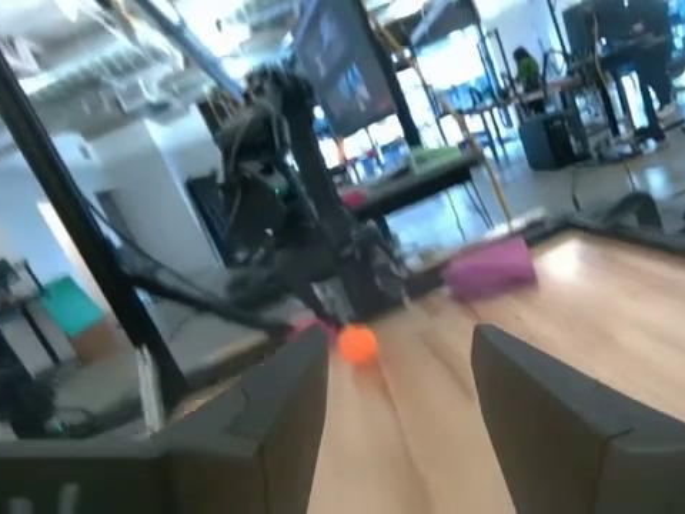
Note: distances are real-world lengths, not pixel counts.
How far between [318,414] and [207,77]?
225.44 inches

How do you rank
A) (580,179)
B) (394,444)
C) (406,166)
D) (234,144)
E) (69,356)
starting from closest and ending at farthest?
(394,444)
(234,144)
(406,166)
(580,179)
(69,356)

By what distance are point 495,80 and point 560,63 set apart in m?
0.669

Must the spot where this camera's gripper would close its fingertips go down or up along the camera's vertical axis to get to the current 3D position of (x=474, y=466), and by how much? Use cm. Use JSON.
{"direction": "down", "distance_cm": 15.5}

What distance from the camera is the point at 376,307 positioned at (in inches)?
30.75

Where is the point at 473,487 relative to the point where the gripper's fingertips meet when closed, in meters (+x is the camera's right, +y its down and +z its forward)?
(0.088, 0.163, 0.250)

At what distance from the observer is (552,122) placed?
15.545ft

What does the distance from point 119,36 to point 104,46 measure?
0.272 m

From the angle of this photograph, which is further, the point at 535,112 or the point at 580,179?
the point at 535,112

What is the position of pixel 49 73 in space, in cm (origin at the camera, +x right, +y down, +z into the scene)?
(-277.3, -173.8, 447.9)

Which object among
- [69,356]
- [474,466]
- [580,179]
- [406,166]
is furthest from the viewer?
[69,356]

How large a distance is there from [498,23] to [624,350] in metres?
5.308

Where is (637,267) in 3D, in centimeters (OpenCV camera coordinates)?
(37.7, 1.4, 56.9)

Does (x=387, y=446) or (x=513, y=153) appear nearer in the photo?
(x=387, y=446)

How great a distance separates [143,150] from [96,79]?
0.837 m

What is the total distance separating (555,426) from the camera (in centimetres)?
6.8

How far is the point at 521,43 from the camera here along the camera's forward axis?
15.971 feet

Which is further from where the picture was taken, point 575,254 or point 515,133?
point 515,133

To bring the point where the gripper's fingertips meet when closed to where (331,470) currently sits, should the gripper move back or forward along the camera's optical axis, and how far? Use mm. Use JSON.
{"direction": "forward", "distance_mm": 344}

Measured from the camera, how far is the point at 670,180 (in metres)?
3.230

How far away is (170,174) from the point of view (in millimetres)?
5305

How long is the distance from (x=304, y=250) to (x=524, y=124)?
199.20 inches

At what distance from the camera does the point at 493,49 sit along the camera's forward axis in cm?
492.0

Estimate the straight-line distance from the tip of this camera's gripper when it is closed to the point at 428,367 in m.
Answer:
0.472

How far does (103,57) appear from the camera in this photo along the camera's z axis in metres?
4.605

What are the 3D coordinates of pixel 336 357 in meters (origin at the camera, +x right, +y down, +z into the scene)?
(-0.009, 0.152, 0.696)

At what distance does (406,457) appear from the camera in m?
0.424
